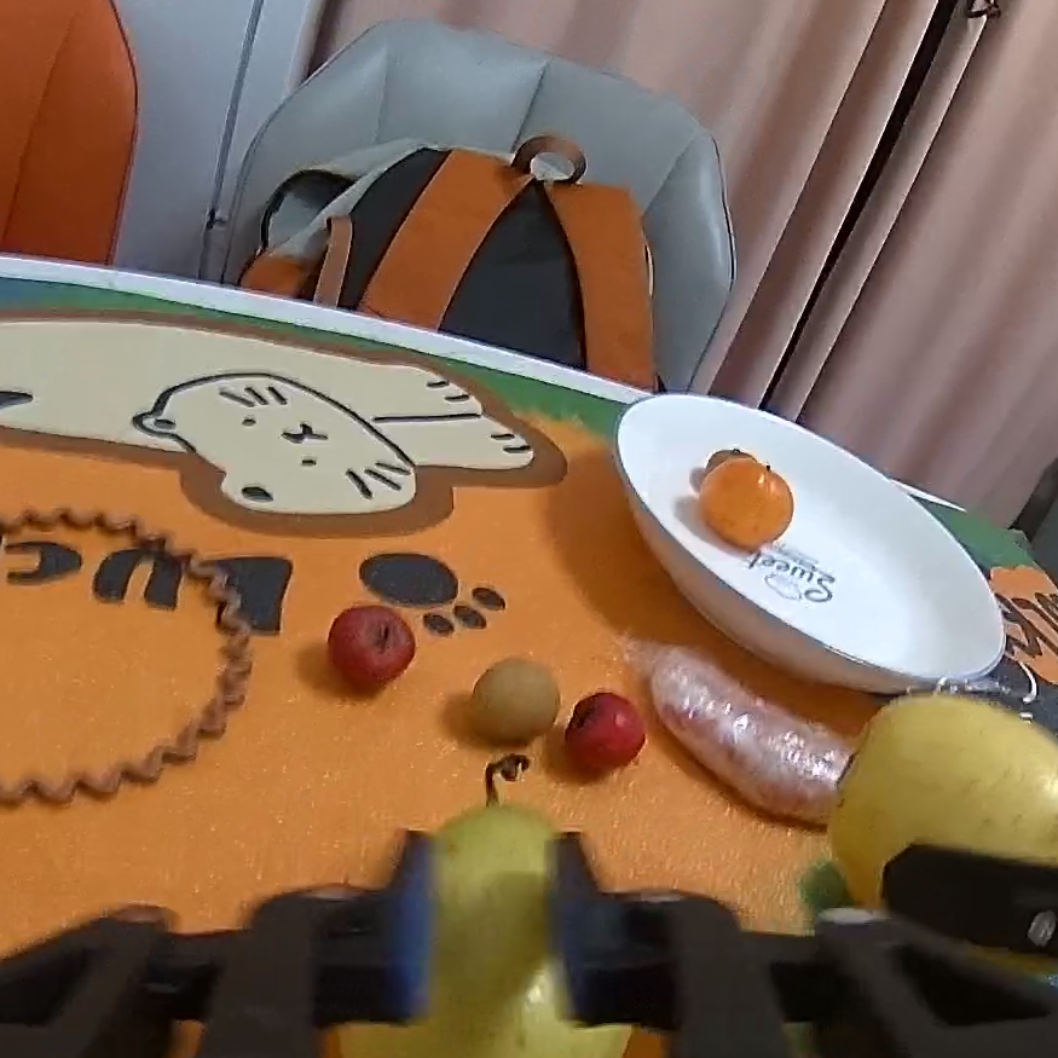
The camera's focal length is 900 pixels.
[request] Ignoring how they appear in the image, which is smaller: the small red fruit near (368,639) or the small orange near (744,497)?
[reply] the small red fruit
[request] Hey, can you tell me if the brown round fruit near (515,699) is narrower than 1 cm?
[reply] no
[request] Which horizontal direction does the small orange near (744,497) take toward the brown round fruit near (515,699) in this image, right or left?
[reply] left
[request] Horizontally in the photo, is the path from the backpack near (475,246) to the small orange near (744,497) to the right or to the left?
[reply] right
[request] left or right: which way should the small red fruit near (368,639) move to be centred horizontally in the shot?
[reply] right
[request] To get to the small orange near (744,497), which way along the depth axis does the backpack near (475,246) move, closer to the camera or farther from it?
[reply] closer
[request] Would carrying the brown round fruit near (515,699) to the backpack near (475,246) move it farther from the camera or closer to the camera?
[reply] farther
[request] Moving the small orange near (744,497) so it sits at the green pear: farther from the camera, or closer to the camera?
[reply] closer
